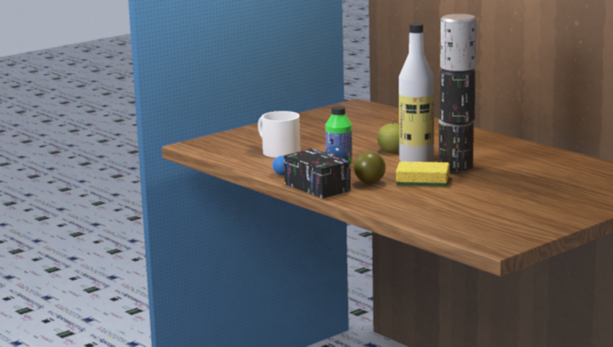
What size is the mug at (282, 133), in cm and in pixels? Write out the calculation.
Physical size ≈ 8.7 cm
Endpoints: (260, 135), (299, 133)
Size in pixels = sqrt((299 - 260)^2 + (135 - 133)^2) = 39 px
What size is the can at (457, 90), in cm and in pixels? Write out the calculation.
Physical size ≈ 10.9 cm
Endpoints: (457, 72), (457, 123)
Size in pixels = 123 - 72 = 51 px
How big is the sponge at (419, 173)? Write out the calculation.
Physical size ≈ 10.7 cm
Endpoints: (396, 173), (448, 174)
Size in pixels = sqrt((448 - 396)^2 + (174 - 173)^2) = 52 px
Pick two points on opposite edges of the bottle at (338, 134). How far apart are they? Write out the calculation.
Physical size ≈ 5.5 cm
Endpoints: (326, 135), (351, 134)
Size in pixels = sqrt((351 - 326)^2 + (135 - 134)^2) = 25 px
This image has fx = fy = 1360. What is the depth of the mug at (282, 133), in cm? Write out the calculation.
Distance = focal length * physical size / size in pixels = 1360 * 8.7 / 39 = 303.4 cm
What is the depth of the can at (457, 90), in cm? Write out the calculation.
Distance = focal length * physical size / size in pixels = 1360 * 10.9 / 51 = 290.7 cm
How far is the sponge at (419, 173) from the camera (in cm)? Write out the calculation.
Distance = focal length * physical size / size in pixels = 1360 * 10.7 / 52 = 279.8 cm
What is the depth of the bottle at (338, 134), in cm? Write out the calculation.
Distance = focal length * physical size / size in pixels = 1360 * 5.5 / 25 = 299.2 cm
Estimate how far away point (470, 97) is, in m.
2.828
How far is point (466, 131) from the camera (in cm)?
285.4
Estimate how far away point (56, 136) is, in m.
5.792
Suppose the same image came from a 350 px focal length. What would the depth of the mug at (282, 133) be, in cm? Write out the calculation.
Distance = focal length * physical size / size in pixels = 350 * 8.7 / 39 = 78.1 cm
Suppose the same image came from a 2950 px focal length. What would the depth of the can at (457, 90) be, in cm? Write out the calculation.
Distance = focal length * physical size / size in pixels = 2950 * 10.9 / 51 = 630.5 cm
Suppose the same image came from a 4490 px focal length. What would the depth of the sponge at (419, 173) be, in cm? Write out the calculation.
Distance = focal length * physical size / size in pixels = 4490 * 10.7 / 52 = 923.9 cm
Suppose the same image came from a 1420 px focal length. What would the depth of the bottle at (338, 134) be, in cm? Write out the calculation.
Distance = focal length * physical size / size in pixels = 1420 * 5.5 / 25 = 312.4 cm
